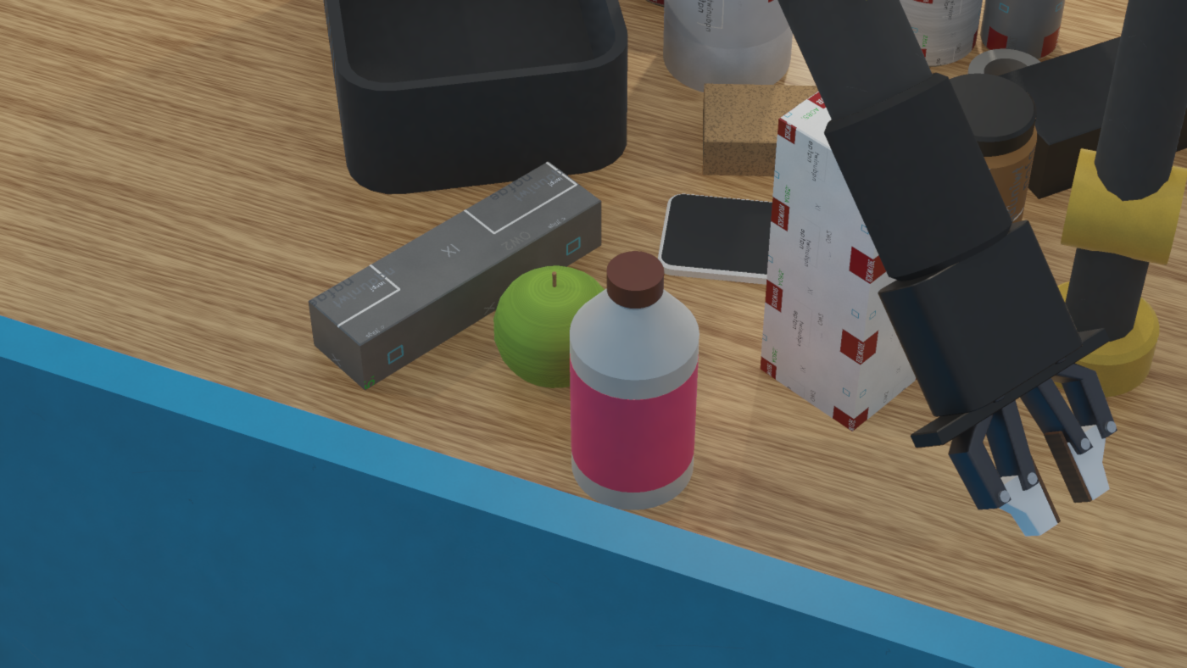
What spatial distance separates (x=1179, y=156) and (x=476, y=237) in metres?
0.471

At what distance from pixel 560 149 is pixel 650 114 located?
3.50 inches

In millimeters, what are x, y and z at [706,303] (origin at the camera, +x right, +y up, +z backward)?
(69, 18, -1342)

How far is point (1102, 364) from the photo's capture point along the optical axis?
1.262 meters

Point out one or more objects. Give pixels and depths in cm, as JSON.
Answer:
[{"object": "bottle", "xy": [633, 388], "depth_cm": 115.7}]

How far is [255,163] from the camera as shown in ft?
4.709

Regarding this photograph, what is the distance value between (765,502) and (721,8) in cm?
36.6

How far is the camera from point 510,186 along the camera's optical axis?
1.360 m

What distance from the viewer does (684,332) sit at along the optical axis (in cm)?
116.3

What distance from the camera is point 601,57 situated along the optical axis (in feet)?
4.512

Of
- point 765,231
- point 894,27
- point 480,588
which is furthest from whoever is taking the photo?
point 765,231

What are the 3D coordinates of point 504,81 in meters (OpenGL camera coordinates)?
(-0.055, 0.156, -1.363)

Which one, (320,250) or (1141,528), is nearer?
(1141,528)

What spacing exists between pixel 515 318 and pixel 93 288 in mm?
281

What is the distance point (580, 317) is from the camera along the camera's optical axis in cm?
117.4

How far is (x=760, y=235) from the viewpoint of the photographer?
4.505 feet

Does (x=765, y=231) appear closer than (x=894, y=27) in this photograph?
No

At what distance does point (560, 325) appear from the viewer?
4.089ft
